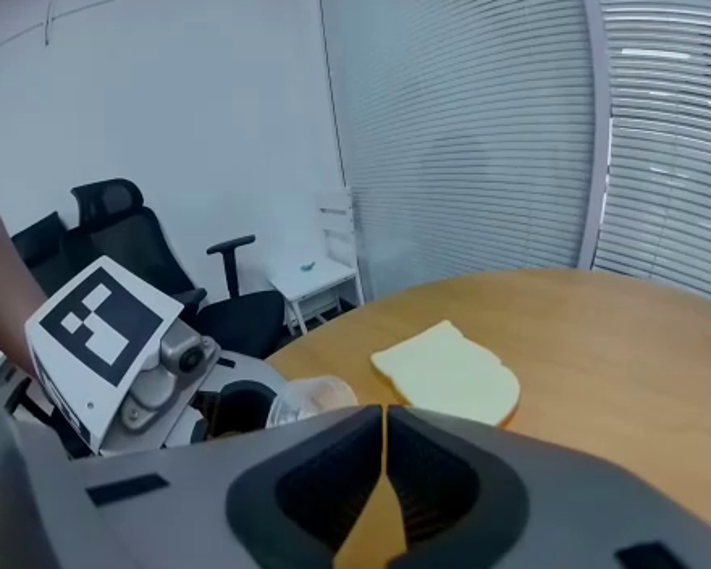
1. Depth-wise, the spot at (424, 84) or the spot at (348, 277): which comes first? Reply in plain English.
Between the spot at (424, 84) and the spot at (348, 277), the one closer to the camera is the spot at (424, 84).
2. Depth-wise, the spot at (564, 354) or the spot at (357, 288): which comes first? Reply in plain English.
Between the spot at (564, 354) and the spot at (357, 288), the one closer to the camera is the spot at (564, 354).
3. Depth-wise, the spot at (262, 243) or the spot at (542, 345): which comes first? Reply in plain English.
Between the spot at (262, 243) and the spot at (542, 345), the one closer to the camera is the spot at (542, 345).
